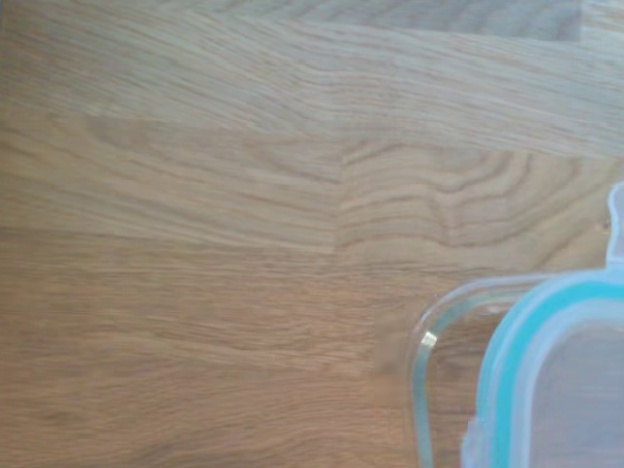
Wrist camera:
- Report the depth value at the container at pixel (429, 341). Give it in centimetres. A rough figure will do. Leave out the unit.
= 25
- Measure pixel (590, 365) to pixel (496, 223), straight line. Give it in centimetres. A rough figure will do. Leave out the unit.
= 7
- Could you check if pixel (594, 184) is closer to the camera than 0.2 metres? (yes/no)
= no
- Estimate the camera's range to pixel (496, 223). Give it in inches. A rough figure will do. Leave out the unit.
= 10
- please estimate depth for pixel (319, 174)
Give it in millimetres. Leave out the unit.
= 255
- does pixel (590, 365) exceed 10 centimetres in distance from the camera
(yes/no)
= yes
